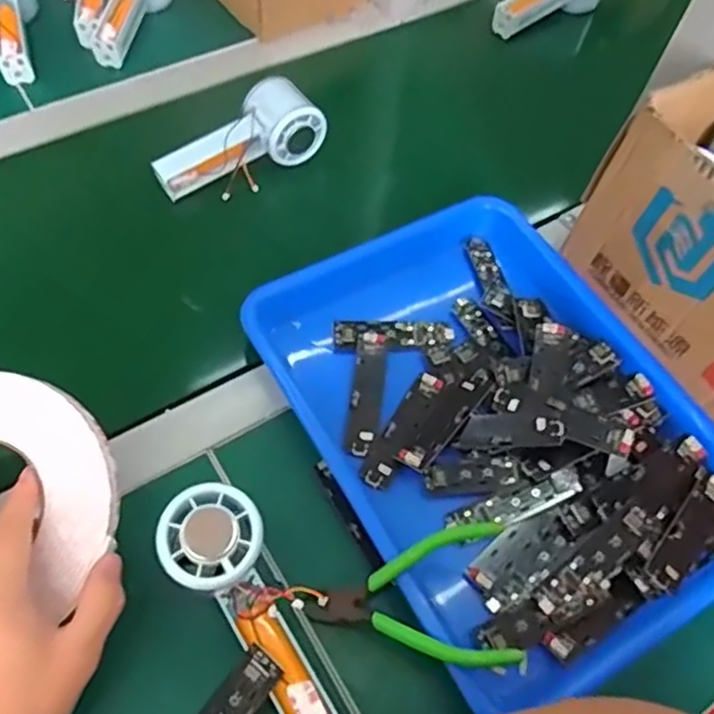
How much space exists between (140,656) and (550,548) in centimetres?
25.3

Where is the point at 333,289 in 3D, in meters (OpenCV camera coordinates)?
(-0.019, -0.053, 0.527)

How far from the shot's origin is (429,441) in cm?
46.1

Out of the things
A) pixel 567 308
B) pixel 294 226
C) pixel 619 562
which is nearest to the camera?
pixel 619 562

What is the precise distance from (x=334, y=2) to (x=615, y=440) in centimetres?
54.0

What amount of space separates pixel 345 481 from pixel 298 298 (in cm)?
15.1

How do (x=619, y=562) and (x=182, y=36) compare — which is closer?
(x=619, y=562)

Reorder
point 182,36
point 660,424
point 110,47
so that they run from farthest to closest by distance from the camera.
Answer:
point 182,36, point 110,47, point 660,424

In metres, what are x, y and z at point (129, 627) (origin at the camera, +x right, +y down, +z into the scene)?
(-0.121, 0.143, 0.352)

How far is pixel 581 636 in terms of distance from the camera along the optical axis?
407 millimetres

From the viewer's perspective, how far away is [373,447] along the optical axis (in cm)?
46.1

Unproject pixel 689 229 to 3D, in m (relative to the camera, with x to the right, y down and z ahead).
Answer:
(0.210, -0.081, 0.425)

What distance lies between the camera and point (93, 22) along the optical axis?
0.653 metres

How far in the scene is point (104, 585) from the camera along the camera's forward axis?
35.0cm

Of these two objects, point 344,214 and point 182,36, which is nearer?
point 182,36

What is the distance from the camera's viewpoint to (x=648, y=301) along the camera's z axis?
1.582 ft

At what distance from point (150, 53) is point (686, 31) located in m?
0.561

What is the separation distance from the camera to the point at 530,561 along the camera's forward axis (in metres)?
0.429

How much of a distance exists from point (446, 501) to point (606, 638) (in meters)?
0.122

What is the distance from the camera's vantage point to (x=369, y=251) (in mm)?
536

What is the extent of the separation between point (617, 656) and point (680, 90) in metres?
0.350

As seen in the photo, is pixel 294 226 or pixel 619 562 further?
pixel 294 226

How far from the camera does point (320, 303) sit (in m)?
0.523
